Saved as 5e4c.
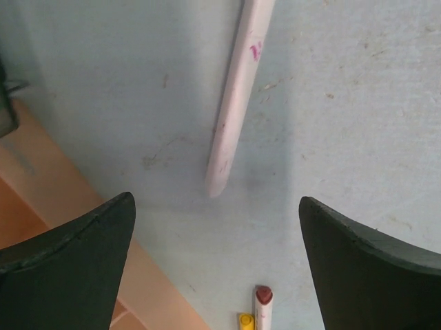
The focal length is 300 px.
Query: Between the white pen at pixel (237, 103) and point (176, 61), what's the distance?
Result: 3.8 cm
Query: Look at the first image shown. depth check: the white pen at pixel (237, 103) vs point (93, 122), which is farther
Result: point (93, 122)
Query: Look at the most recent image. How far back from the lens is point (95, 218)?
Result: 10.9 cm
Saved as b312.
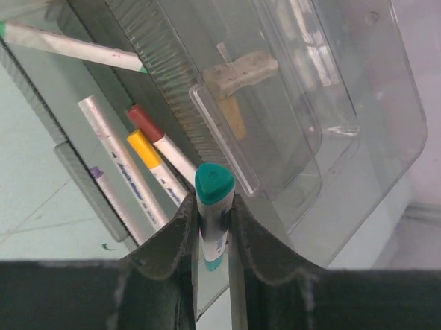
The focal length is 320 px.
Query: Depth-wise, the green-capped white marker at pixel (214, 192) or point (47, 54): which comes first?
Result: the green-capped white marker at pixel (214, 192)
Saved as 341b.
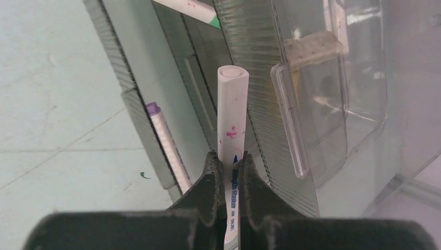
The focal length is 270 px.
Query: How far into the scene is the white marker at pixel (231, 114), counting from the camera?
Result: 11.0 cm
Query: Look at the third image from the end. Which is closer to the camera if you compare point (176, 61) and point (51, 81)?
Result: point (176, 61)
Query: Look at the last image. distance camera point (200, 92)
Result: 22.9 cm
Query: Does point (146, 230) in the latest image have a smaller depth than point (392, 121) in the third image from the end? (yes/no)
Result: yes
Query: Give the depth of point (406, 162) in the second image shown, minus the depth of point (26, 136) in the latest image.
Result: 4.1 cm
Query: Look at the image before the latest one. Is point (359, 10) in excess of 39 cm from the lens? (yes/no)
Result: no
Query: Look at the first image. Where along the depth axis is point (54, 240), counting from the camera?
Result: 8.9 cm
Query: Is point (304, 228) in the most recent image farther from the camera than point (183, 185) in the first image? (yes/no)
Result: no
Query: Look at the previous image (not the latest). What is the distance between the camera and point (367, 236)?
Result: 53.2 cm
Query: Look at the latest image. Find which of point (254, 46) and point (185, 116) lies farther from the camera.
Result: point (185, 116)
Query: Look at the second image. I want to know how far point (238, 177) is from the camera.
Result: 17.8 cm
